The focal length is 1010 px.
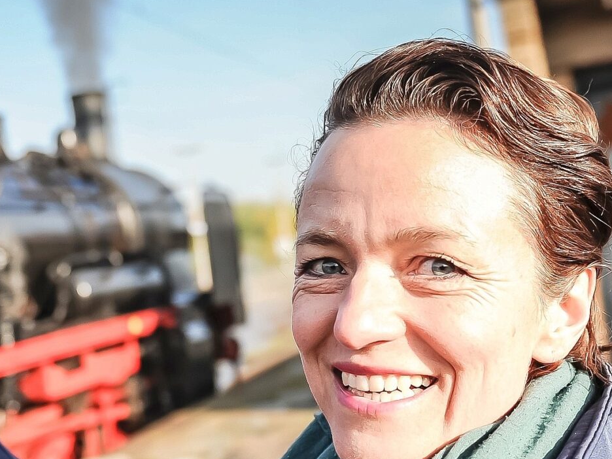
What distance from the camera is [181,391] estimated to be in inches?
424

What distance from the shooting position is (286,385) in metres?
11.4

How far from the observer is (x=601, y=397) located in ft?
4.14

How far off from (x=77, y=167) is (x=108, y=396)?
324cm

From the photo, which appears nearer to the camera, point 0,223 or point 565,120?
point 565,120

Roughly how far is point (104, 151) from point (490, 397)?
12.1m

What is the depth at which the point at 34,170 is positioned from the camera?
10.1 m

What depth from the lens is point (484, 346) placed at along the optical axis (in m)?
1.16

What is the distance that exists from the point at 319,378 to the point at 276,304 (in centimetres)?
2863

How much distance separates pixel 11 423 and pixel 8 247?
4.66ft

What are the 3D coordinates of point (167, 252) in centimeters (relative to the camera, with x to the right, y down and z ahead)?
(-161, 26, 1166)

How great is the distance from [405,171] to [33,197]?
27.5ft

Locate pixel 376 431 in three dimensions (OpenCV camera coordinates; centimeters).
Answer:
(8, 23, 116)

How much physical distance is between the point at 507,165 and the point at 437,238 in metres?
0.12

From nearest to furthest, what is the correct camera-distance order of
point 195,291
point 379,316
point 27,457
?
point 379,316, point 27,457, point 195,291

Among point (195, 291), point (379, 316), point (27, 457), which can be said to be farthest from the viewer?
point (195, 291)

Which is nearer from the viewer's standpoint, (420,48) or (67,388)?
(420,48)

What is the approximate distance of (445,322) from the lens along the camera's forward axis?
45.4 inches

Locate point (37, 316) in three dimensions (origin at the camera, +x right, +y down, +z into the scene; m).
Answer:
(-2.41, 0.78, 8.89)

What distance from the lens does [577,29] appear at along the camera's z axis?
923 cm

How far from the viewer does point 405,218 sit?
3.78 ft

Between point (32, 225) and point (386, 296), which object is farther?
point (32, 225)

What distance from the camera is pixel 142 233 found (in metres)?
11.2
